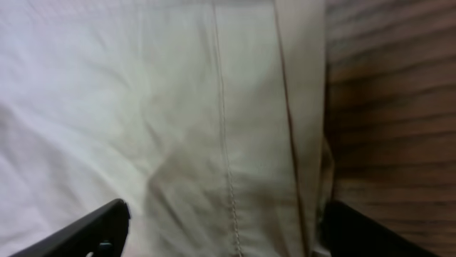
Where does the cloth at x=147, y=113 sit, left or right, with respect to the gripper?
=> Left for the cloth at x=147, y=113.
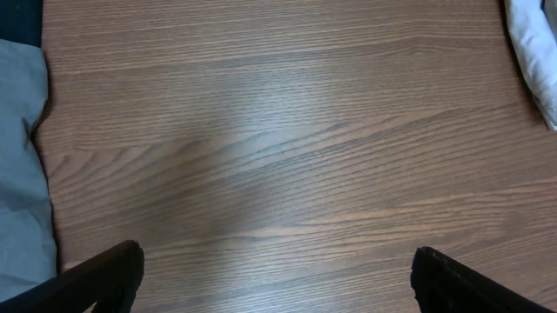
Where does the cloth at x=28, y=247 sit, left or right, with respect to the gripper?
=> Left for the cloth at x=28, y=247.
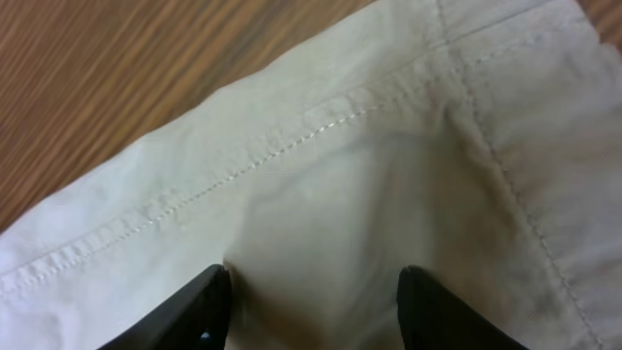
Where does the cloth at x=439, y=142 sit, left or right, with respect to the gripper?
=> Right for the cloth at x=439, y=142.
